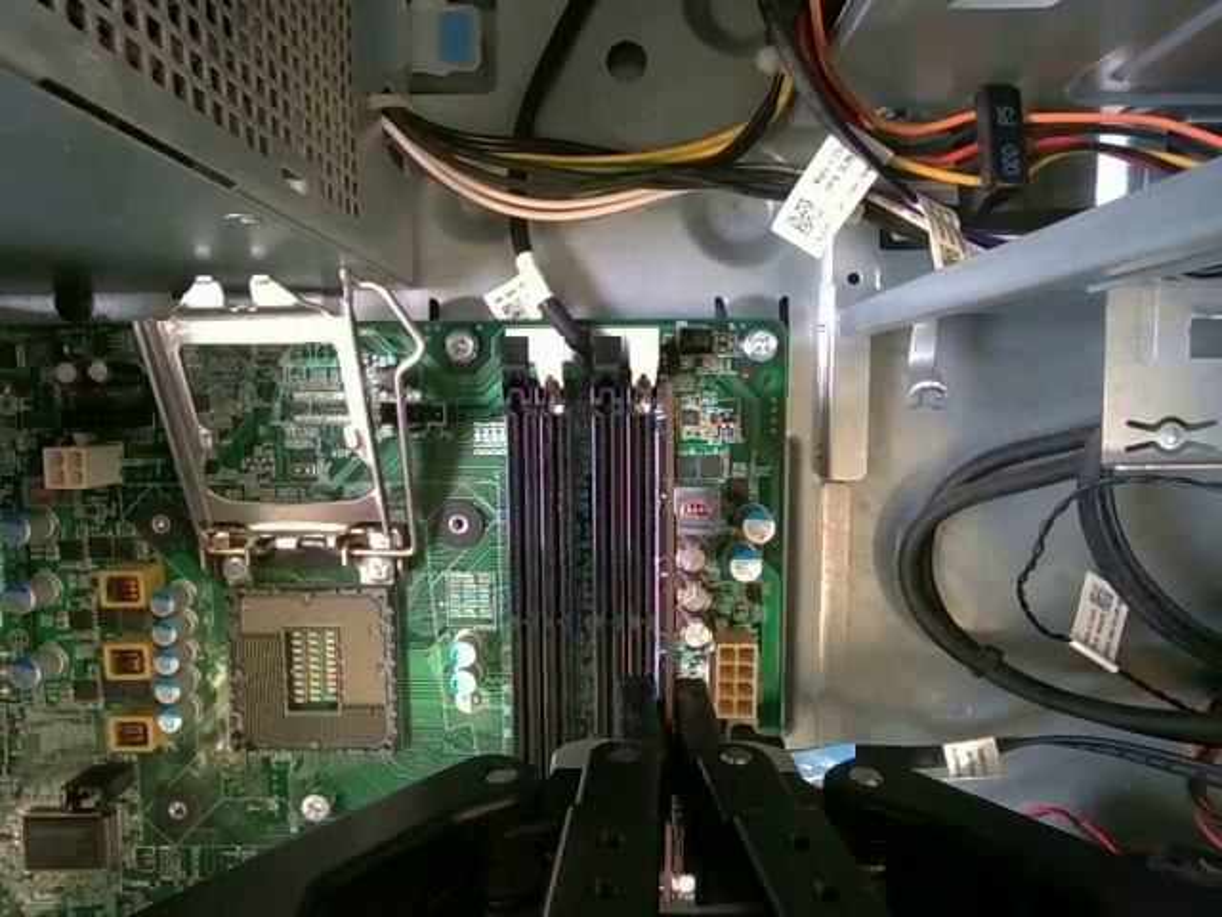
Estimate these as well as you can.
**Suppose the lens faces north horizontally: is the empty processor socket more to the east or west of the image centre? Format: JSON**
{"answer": "west"}

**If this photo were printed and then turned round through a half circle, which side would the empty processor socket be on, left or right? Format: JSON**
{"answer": "right"}

